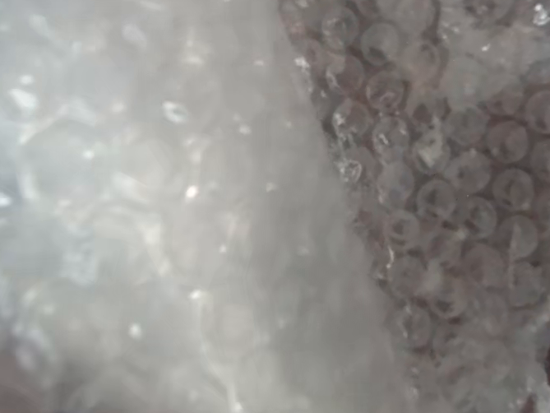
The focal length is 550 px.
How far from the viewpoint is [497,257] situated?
13.7cm

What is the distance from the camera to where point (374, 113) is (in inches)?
5.37

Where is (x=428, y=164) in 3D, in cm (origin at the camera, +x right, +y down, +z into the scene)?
(3.9, -1.0, 13.7)

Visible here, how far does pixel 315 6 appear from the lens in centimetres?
13.4

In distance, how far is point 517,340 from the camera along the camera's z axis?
140 mm

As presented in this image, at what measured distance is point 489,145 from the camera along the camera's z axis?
0.133 meters

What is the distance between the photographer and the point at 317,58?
136mm

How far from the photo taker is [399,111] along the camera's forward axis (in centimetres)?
13.5

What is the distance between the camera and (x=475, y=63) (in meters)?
0.129

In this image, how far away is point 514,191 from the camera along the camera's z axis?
0.134 m
